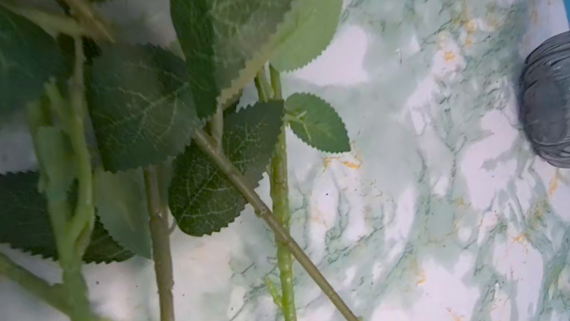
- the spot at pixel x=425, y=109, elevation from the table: 0 mm
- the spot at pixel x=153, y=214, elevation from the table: 17 mm
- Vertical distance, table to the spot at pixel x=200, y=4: 80 mm
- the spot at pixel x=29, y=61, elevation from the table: 70 mm
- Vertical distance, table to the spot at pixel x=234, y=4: 83 mm
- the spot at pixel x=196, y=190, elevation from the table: 24 mm
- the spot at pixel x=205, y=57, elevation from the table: 76 mm
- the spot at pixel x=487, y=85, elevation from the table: 0 mm
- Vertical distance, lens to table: 172 mm
